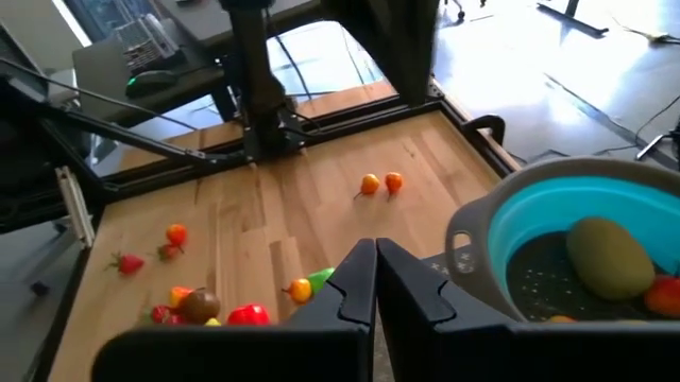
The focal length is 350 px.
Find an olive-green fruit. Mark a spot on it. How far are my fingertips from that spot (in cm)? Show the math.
Where the fingertips would meet: pixel (380, 249), depth ≈ 10.9 cm
Olive-green fruit: pixel (608, 255), depth ≈ 26.9 cm
Ahead = object depth - fingertip depth = 26.9 - 10.9 = 16.0 cm
Right of the fingertips ≈ 19.6 cm
Down from the fingertips ≈ 3.3 cm
Straight-line distance = √(ahead² + right² + down²) = √(16.0² + 19.6² + 3.3²) = 25.5 cm
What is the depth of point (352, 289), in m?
0.070
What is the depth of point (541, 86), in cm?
225.0
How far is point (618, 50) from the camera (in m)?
2.407
